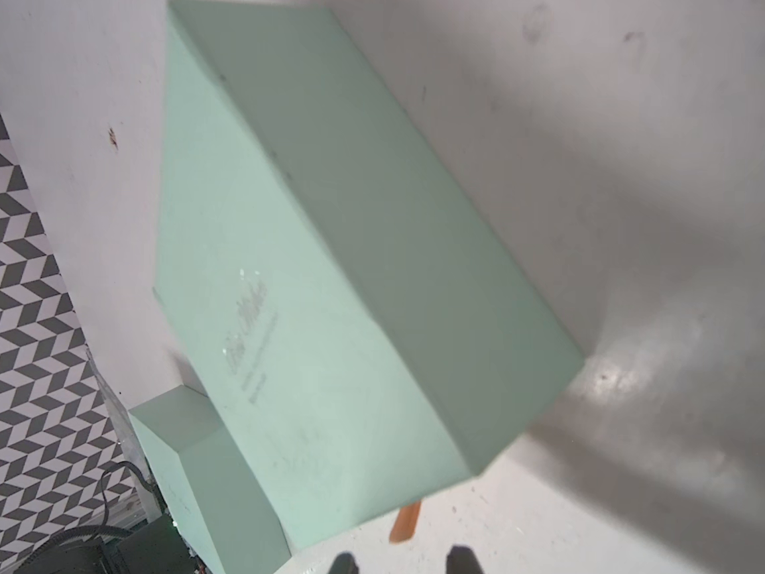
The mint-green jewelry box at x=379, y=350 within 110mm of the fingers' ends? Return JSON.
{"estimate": true}
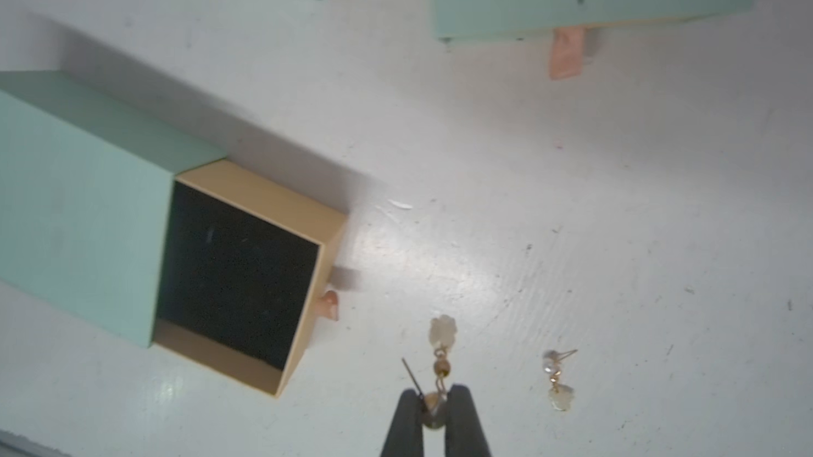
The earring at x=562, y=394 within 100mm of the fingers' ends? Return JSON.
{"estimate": false}
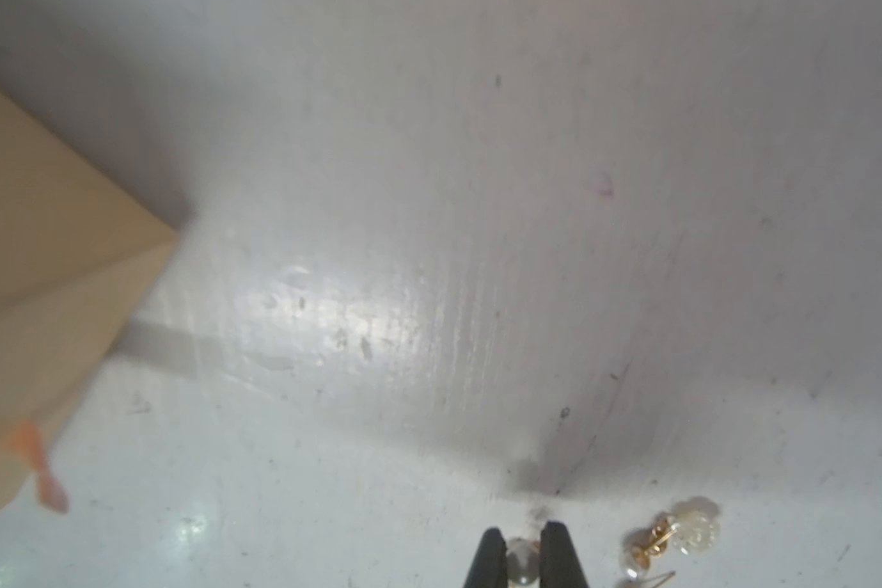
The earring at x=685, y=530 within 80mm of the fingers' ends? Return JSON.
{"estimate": true}
